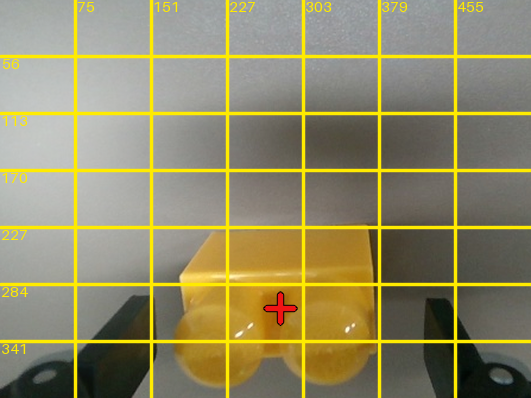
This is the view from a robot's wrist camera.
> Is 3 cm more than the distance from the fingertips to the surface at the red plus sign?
Yes.
